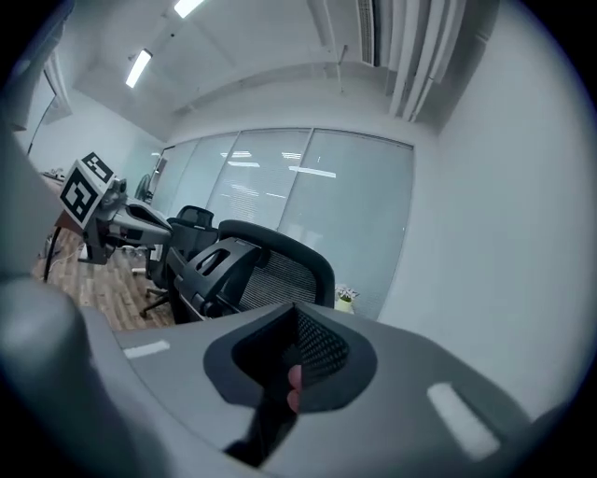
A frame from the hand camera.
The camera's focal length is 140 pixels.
Q: What is the direct line distance between the spot at (293, 118) and the spot at (209, 153)? Report lengths in centimetres. Format: JSON
A: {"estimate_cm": 142}
Q: How much deeper does the spot at (281, 150) sit in the image than the spot at (363, 188)? Report lengths in centimetres. Format: JSON
A: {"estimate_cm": 29}
Q: Could you estimate how far the spot at (215, 151) is from the camera? Report lengths in centimetres. Format: JSON
A: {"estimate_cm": 183}
Q: What depth does the camera see the spot at (293, 118) at? Report lengths in centimetres. Format: JSON
A: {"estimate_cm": 149}
Q: Say the depth of the spot at (394, 122). Report lengths in centimetres. Format: JSON
A: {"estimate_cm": 113}
Q: The spot at (281, 150) is how far from the spot at (220, 184)? Report lengths in centimetres. Format: JSON
A: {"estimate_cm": 90}
Q: Less than 120 cm between the lens and the spot at (220, 184)? Format: JSON
A: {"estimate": false}
